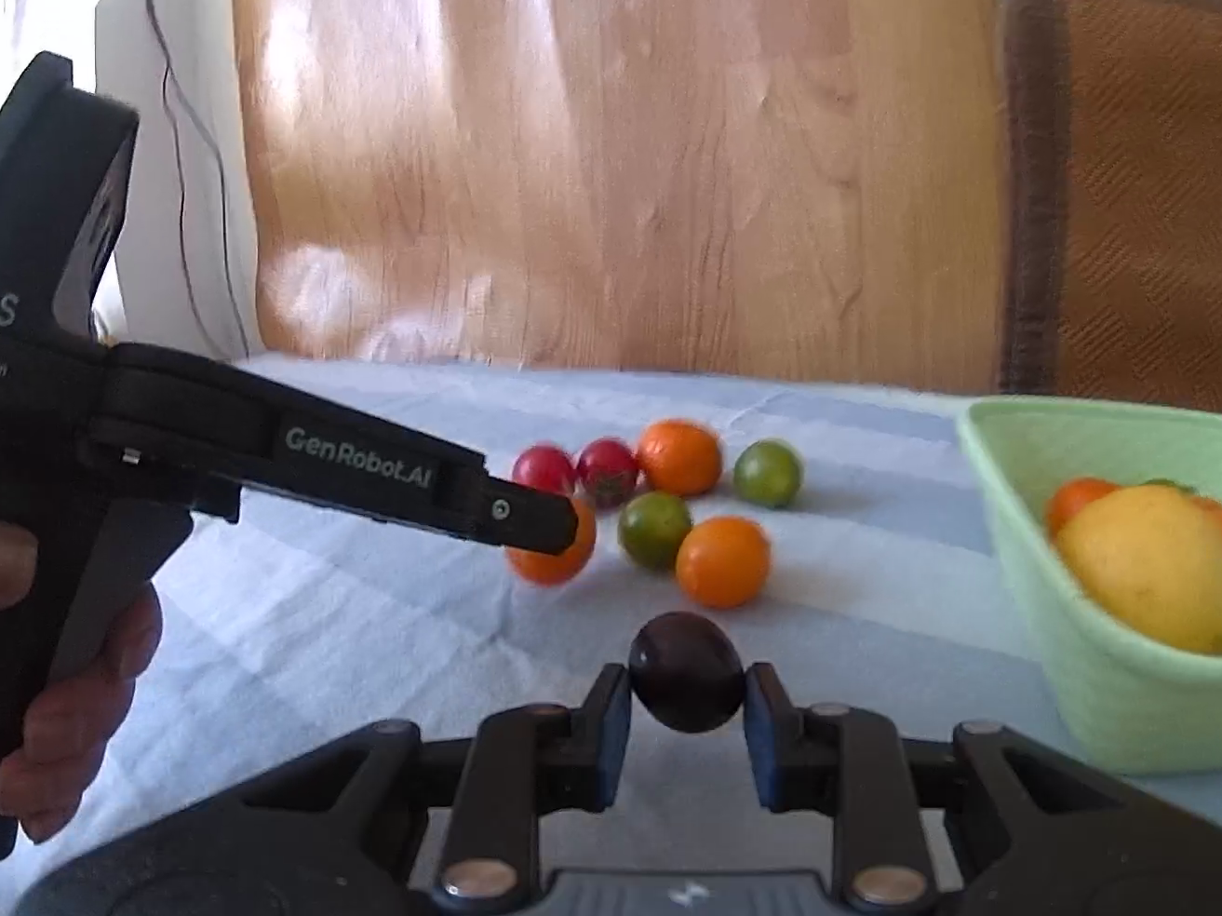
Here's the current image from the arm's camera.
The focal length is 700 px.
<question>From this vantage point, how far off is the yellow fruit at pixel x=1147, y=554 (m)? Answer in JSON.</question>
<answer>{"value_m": 0.146}</answer>
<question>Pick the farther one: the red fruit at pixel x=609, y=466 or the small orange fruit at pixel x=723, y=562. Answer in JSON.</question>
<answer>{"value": "red fruit"}</answer>
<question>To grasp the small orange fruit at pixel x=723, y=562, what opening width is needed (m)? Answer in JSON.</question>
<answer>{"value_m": 0.031}</answer>
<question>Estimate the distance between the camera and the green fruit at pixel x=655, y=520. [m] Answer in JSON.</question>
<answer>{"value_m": 0.247}</answer>
